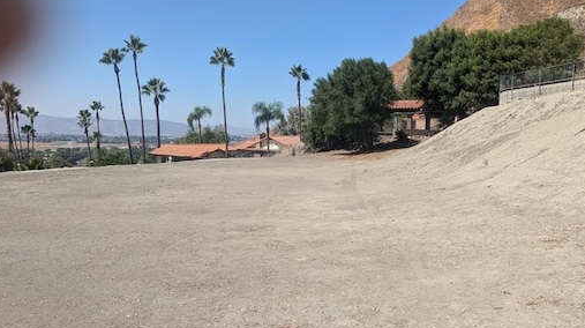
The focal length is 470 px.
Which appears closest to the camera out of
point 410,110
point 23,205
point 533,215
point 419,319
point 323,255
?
point 419,319

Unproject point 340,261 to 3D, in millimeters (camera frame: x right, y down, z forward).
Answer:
(866, 1745, 8349)

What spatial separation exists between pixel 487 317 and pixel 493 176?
38.7 ft

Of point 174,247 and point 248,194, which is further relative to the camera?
point 248,194

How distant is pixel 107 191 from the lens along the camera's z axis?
71.2 ft

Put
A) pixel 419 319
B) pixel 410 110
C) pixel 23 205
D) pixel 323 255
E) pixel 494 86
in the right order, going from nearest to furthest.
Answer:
1. pixel 419 319
2. pixel 323 255
3. pixel 23 205
4. pixel 494 86
5. pixel 410 110

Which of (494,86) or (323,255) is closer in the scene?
(323,255)

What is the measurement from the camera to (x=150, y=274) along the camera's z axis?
8079 millimetres

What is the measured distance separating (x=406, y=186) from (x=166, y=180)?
44.6ft

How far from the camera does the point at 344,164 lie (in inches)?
1390

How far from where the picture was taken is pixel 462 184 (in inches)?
658

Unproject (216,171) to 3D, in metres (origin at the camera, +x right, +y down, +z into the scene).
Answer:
(-5.26, 0.53, 32.40)

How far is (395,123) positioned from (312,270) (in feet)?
153

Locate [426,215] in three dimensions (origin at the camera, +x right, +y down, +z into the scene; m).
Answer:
(3.49, 1.34, 12.25)

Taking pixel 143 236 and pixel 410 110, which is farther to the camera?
pixel 410 110

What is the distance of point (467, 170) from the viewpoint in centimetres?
1897

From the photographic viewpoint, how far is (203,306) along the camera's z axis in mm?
6380

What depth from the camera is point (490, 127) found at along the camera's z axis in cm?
2560

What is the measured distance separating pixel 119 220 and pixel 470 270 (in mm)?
10382

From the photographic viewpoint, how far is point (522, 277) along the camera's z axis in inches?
262

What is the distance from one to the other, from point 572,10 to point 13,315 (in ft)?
290

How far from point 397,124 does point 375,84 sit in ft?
31.9

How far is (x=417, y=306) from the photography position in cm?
594
